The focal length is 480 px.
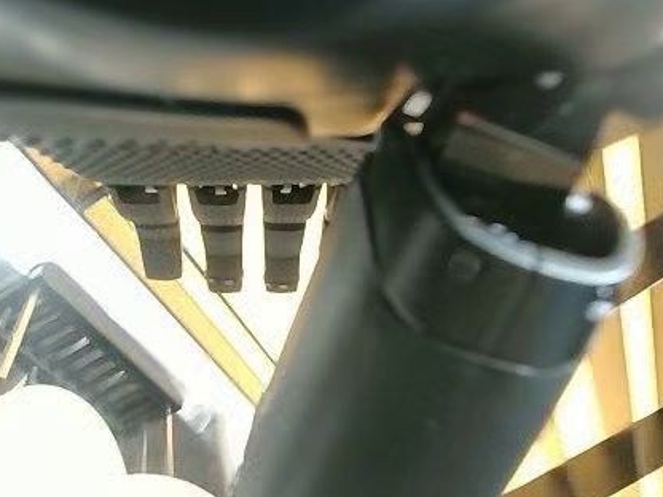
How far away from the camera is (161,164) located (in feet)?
0.231

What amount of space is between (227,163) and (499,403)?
48 millimetres

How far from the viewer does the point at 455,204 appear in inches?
2.10

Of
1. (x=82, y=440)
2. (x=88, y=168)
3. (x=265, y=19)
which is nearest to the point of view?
(x=265, y=19)

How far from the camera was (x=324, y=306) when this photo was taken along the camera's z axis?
0.062 metres

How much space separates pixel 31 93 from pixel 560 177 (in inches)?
2.18

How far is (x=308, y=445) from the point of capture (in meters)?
0.064

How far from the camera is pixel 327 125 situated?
0.057 m

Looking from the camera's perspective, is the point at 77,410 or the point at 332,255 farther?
the point at 77,410

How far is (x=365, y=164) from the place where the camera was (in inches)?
2.39

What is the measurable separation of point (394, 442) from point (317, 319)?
0.060 feet

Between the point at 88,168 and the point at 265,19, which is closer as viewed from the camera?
the point at 265,19

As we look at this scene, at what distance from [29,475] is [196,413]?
22.0cm

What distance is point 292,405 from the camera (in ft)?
0.215

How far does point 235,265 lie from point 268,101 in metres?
0.108

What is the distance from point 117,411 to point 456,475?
0.446 m

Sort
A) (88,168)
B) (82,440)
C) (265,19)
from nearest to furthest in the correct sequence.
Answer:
1. (265,19)
2. (88,168)
3. (82,440)

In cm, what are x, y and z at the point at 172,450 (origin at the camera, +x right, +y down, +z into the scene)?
(-16.4, 20.5, 45.6)

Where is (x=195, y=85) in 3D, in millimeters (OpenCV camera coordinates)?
(-14, -16, 49)

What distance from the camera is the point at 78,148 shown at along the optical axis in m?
0.065

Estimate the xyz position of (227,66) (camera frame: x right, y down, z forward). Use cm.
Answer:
(-1.0, -1.7, 4.7)

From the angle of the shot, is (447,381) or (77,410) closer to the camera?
(447,381)

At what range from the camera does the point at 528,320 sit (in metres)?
0.053
